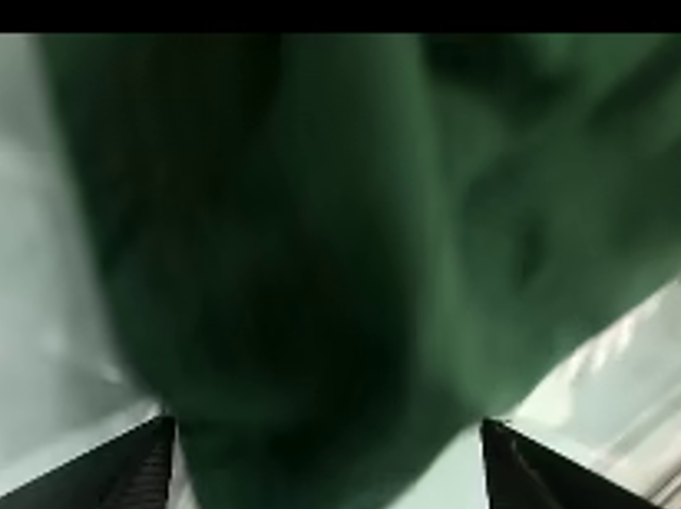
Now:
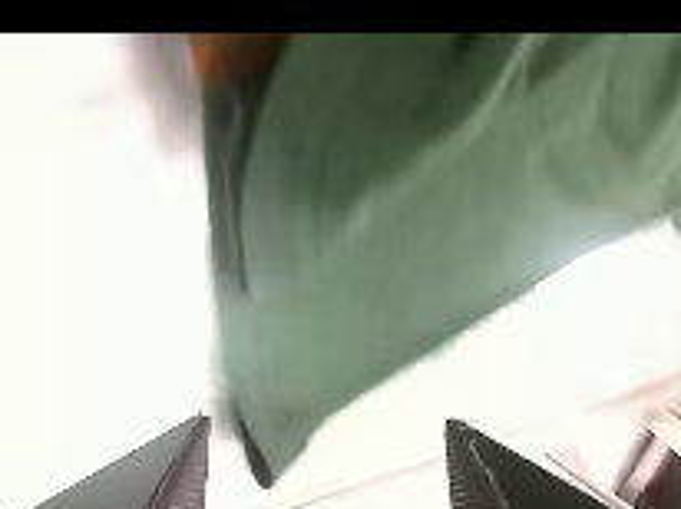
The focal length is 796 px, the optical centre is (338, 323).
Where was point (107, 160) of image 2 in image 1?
out of view
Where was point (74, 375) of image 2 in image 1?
out of view
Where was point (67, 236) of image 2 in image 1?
out of view
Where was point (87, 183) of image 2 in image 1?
out of view
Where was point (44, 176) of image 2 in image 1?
out of view
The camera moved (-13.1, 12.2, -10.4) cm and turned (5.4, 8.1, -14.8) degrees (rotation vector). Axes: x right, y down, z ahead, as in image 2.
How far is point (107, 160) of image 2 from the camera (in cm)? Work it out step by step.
Same point in image 1: out of view, so can't triangulate
Depth by eye ≈ 19.5 cm
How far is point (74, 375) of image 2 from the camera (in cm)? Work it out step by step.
Same point in image 1: out of view, so can't triangulate
Depth by eye ≈ 22.1 cm
